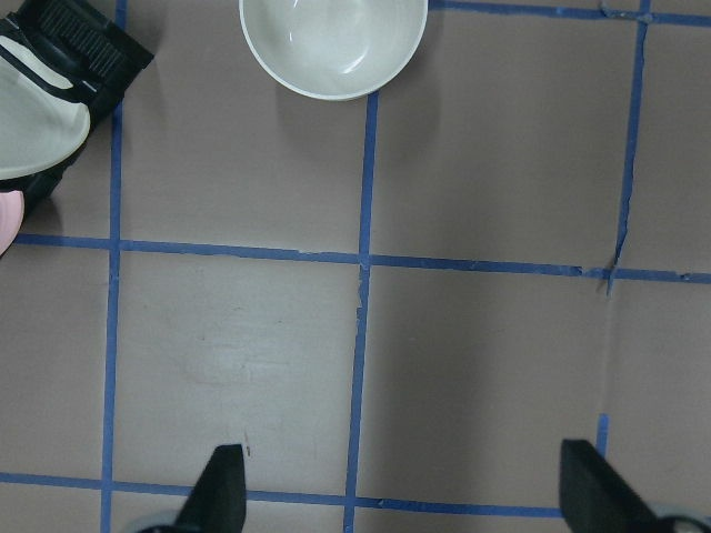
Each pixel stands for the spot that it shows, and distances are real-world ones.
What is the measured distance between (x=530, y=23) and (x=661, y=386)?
1.201 ft

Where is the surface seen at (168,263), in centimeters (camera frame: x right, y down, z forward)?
(-18.2, -0.5, 49.5)

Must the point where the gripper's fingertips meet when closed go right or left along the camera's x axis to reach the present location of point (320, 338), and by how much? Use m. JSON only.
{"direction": "left", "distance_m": 0.049}

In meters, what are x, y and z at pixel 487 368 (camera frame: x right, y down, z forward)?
(0.124, 0.096, 0.497)

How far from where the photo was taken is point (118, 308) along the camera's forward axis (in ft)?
1.633

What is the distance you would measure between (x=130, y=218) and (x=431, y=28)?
33.4 centimetres

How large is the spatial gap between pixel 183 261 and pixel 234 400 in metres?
0.144

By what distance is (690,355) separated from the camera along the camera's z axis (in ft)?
1.617

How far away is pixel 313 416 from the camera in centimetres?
50.3

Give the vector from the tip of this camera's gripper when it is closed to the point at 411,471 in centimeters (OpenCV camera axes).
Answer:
(4.0, 14.1, 34.5)

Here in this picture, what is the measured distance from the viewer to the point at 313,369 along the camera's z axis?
50.0 cm

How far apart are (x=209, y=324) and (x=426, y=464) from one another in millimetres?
251

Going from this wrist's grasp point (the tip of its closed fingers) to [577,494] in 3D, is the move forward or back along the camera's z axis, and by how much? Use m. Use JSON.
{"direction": "back", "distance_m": 0.026}

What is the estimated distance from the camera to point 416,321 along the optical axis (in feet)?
1.624

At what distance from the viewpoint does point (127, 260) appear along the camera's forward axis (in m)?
0.495

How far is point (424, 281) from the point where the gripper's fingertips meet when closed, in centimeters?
33.9

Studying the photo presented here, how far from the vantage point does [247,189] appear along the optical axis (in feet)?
1.604

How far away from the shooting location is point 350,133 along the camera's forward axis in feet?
1.588

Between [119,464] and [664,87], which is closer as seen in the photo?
[664,87]

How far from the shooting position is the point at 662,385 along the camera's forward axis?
0.495 metres

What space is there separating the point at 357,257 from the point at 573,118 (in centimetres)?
24.0

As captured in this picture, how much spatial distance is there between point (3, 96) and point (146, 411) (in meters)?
0.312

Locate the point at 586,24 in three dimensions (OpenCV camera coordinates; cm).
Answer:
(21.0, -22.5, 47.5)
